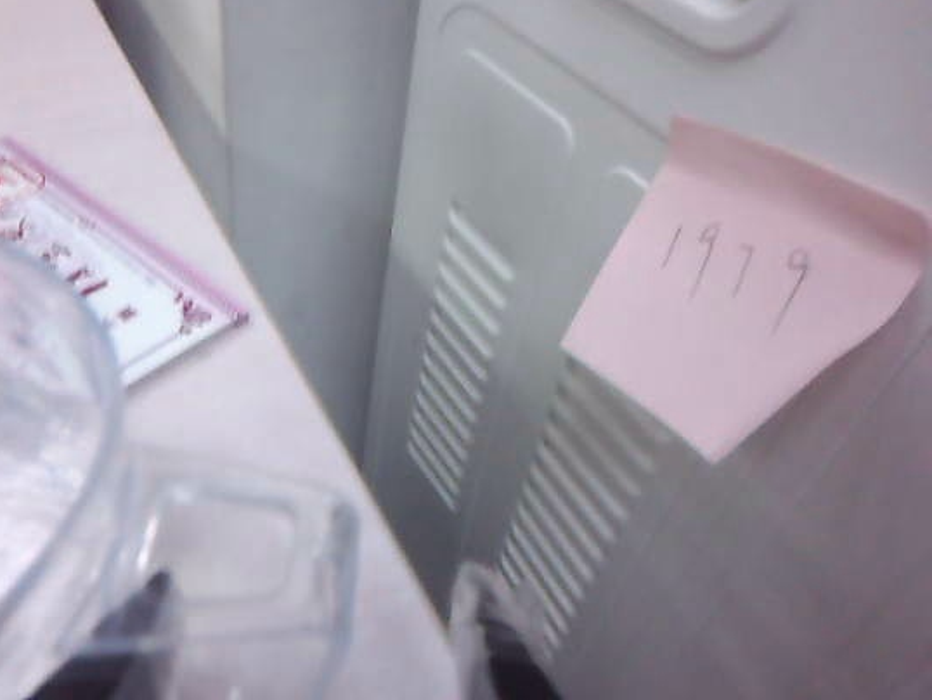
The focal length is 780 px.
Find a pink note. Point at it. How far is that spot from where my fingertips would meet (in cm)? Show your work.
Where the fingertips would meet: pixel (315, 601), depth ≈ 9.5 cm
Pink note: pixel (756, 262), depth ≈ 19.2 cm
Ahead = object depth - fingertip depth = 19.2 - 9.5 = 9.7 cm
Right of the fingertips ≈ 9.8 cm
Down from the fingertips ≈ -4.4 cm
Distance = √(ahead² + right² + down²) = √(9.7² + 9.8² + (-4.4)²) = 14.5 cm
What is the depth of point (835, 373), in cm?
19.1
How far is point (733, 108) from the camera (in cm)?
19.7
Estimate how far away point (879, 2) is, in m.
0.16
